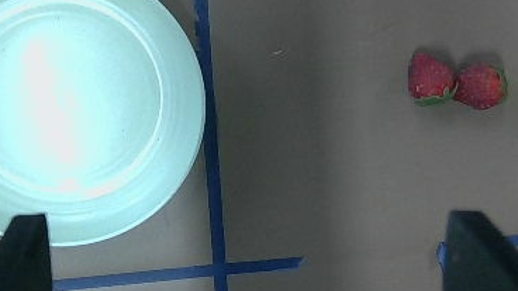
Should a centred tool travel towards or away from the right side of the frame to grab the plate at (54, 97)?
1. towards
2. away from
2
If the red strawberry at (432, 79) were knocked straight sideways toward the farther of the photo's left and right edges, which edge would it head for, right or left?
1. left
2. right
1
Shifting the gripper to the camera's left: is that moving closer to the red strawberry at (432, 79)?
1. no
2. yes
1
